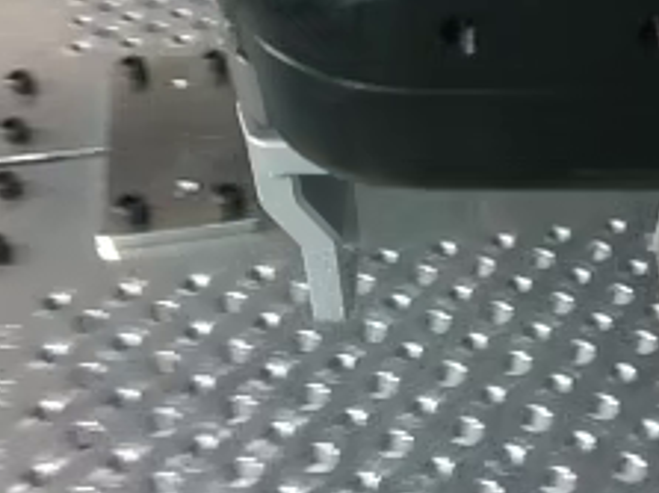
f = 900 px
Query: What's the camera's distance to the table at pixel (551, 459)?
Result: 0.24 metres.
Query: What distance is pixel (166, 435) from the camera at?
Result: 0.25 metres.
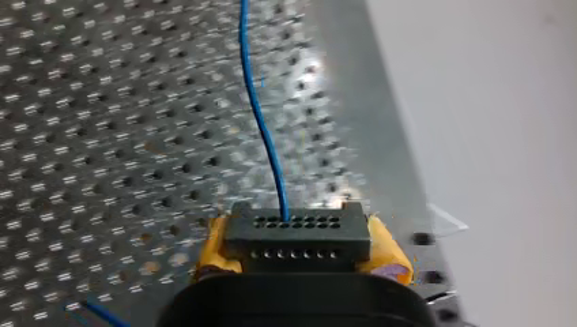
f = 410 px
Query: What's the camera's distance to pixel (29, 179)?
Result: 0.27 metres.
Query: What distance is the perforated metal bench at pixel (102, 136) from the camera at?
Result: 0.28 metres.
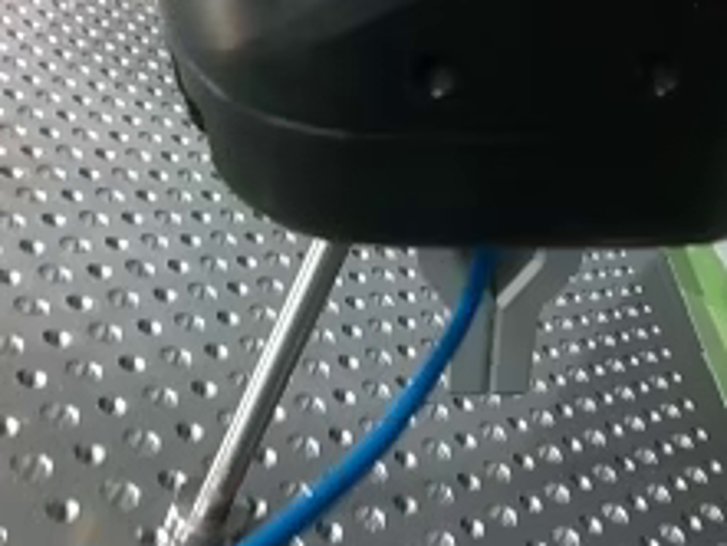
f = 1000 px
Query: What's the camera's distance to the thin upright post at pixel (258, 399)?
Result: 0.21 metres.
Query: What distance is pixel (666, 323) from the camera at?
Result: 0.45 metres.
